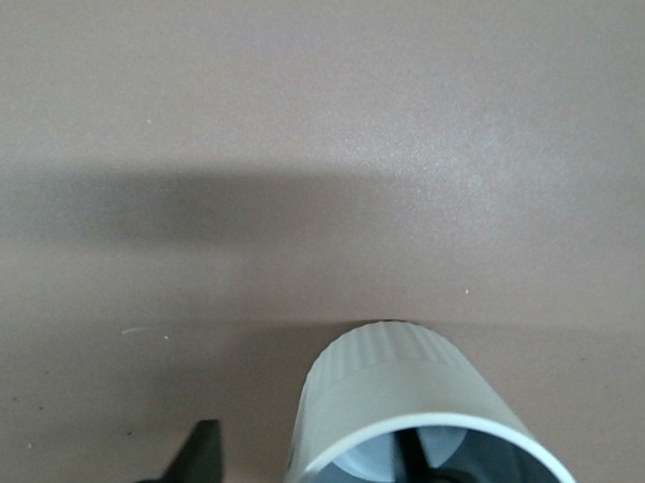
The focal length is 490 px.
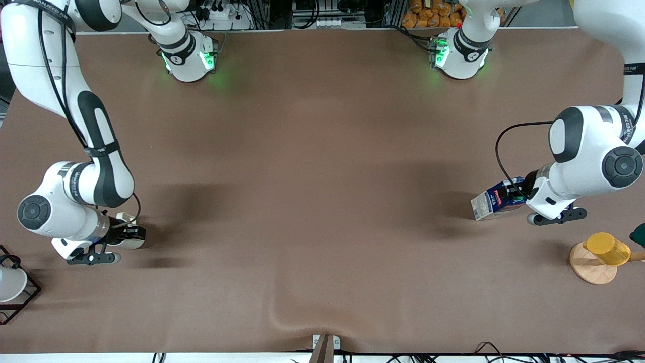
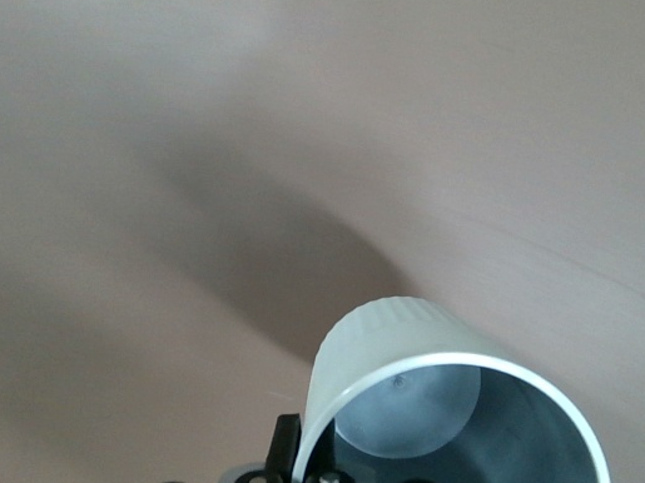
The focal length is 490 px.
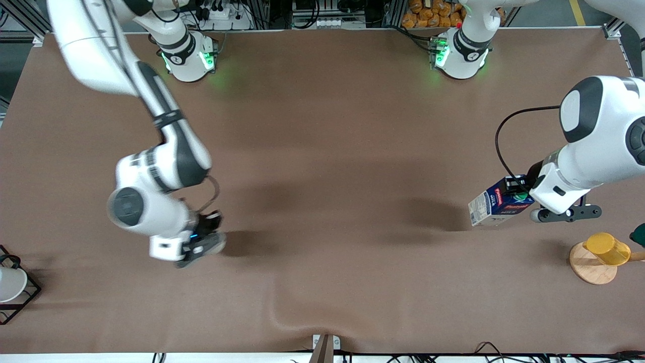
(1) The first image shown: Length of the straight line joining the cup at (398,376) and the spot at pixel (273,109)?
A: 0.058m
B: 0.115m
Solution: B
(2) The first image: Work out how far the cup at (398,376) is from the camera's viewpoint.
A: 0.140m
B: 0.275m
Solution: A
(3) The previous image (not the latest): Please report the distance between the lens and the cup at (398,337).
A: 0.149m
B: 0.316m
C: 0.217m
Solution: A
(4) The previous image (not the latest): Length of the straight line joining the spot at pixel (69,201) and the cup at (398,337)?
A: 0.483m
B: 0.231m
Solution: B
